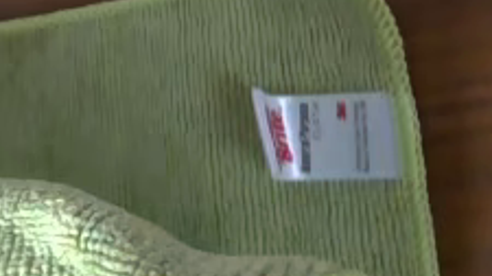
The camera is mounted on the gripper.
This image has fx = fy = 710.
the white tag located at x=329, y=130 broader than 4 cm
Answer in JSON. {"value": false}
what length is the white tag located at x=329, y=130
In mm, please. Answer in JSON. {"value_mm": 33}
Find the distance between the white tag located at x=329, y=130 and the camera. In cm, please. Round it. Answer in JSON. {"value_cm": 17}
